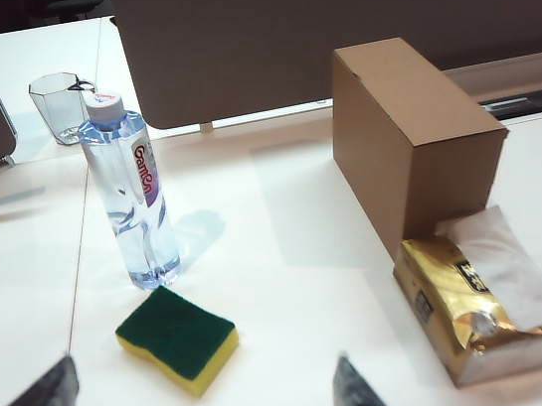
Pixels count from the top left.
> Is this statement true or false: the sponge is not to the right of the tissue pack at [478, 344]?
true
> Which would you need a bigger bag to carry, the box at [416, 146] or the sponge?
the box
> Which side of the tissue pack, left or right, should a spoon go if it must sit between the tissue pack and the sponge in the picture?
left
> Which item needs a wide doorway for the arm to carry it through, the box at [416, 146] or the sponge?
the box
> Hit the box at [416, 146] sideways toward the farthest side edge of the frame. Which way is that, left or right?
left
